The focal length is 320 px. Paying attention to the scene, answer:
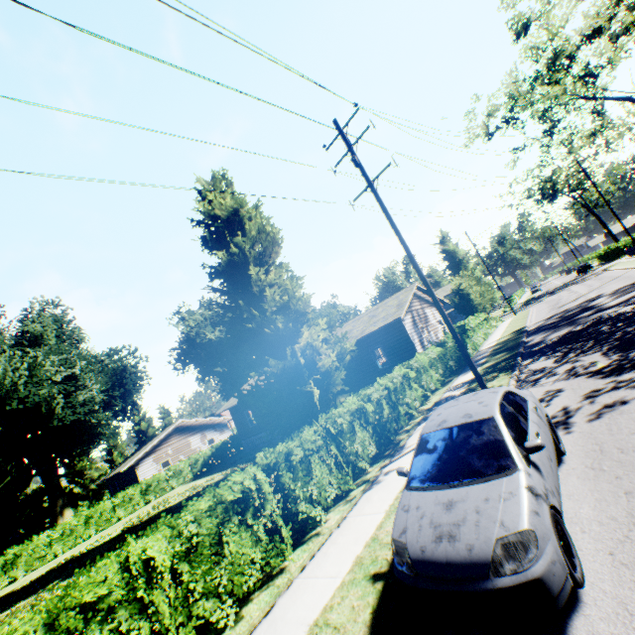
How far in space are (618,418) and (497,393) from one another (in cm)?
282

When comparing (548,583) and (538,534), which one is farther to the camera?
(538,534)

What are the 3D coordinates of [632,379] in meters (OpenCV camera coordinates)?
(7.45, 1.47, 7.51)

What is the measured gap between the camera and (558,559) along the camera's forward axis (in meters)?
3.17

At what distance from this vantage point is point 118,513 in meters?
25.0

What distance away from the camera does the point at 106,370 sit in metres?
35.4

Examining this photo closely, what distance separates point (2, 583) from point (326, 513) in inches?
1025

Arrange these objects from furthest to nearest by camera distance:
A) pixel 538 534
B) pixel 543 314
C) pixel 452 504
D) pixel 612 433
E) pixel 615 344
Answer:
pixel 543 314
pixel 615 344
pixel 612 433
pixel 452 504
pixel 538 534

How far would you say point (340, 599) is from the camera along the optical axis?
4.70 meters

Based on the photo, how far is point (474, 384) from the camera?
1384cm

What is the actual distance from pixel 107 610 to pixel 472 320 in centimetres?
2733

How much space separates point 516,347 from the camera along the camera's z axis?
17625 millimetres

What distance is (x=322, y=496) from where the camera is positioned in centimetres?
784

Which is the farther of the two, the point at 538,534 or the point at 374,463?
the point at 374,463

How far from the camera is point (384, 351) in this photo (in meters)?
21.4

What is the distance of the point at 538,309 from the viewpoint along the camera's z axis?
34.0 meters

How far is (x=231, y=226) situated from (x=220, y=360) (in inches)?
983

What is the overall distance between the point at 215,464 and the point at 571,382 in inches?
1268

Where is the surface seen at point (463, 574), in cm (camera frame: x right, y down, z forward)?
(150, 264, 326)

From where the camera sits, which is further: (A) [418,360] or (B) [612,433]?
(A) [418,360]

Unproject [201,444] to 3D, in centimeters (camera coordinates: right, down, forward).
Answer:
(-1284, 1406, 3528)

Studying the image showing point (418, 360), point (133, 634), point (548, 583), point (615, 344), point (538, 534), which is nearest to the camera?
point (548, 583)

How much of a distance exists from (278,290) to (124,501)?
2238 centimetres
